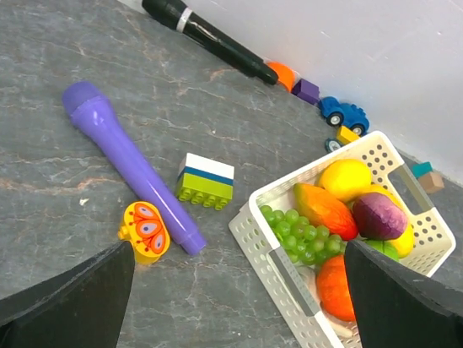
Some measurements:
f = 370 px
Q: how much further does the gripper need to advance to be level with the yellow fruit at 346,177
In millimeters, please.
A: approximately 277 mm
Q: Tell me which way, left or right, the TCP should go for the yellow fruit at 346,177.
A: right
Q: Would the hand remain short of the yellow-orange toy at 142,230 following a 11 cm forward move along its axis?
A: yes
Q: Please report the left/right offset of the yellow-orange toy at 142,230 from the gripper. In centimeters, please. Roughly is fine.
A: 10 cm to the left
